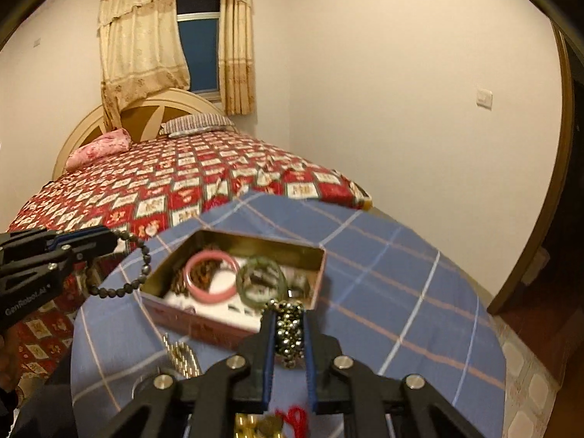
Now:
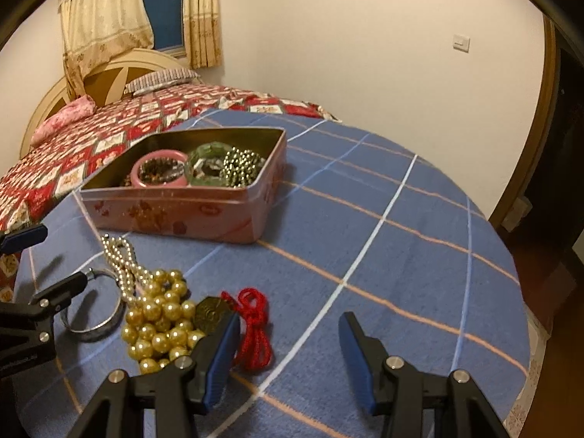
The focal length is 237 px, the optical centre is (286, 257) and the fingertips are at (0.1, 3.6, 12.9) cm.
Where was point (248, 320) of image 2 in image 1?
[294, 427]
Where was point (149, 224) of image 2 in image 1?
[210, 337]
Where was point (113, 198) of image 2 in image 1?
[175, 311]
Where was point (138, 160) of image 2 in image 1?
[189, 259]
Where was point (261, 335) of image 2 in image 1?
[303, 437]
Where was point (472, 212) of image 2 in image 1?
[478, 321]
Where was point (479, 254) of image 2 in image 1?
[474, 367]
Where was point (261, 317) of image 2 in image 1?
[303, 426]
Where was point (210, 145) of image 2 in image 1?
[256, 260]
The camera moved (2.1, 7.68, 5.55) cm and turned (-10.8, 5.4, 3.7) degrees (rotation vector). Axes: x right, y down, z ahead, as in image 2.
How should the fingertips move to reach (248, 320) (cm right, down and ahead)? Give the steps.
Same point in image 1: (294, 427)
Lens distortion: too large to triangulate
Depth by eye ≈ 12.8 cm
Right of the camera = (x − centre x) × depth / focal length = (248 − 286) × 12.8 / 237 = -2.1 cm
Down from the camera = (y − centre y) × depth / focal length = (320 − 257) × 12.8 / 237 = 3.4 cm
From the fingertips = (right, down, depth) − fingertips = (-2.1, 3.4, 12.8) − (0.1, 3.6, 12.9) = (-2.2, -0.2, -0.1) cm
Between the fingers? maybe
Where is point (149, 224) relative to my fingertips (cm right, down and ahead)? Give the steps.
Same point in image 1: (210, 337)
Lens distortion: too large to triangulate
Depth by eye ≈ 18.2 cm
Right of the camera ≈ -12.0 cm
Down from the camera ≈ -2.9 cm
From the fingertips = (right, down, depth) − fingertips = (-12.0, -2.9, 18.2) − (0.1, 3.6, 12.9) = (-12.1, -6.5, 5.3) cm
Between the fingers? no
